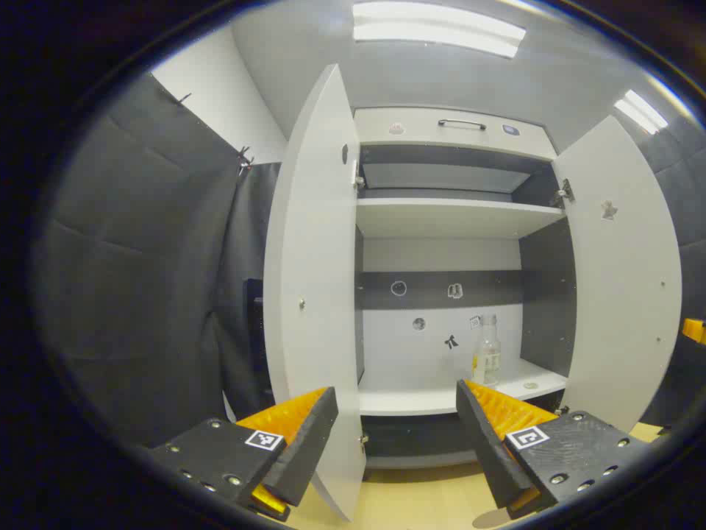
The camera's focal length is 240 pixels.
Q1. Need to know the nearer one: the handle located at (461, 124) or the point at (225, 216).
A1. The handle located at (461, 124), I think.

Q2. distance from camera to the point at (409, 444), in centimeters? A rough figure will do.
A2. Maybe 41 cm.

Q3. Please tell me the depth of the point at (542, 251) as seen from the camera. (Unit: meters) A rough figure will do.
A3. The point at (542, 251) sits about 0.48 m away.

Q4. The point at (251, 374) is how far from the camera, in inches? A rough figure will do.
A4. 36 in from the camera.

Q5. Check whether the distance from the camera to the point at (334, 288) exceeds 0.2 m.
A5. yep

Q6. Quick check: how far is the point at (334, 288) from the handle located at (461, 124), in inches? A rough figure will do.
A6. approx 21 in

